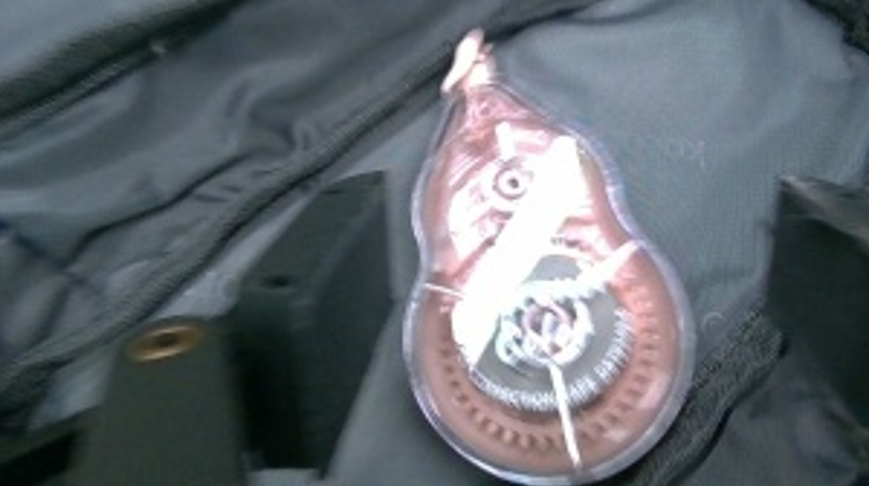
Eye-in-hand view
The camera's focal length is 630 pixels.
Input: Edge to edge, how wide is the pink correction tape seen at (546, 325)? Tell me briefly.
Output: About 5.2 cm, judging by the image.
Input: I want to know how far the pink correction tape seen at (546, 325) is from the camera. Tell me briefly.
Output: Estimated at 10.7 cm.
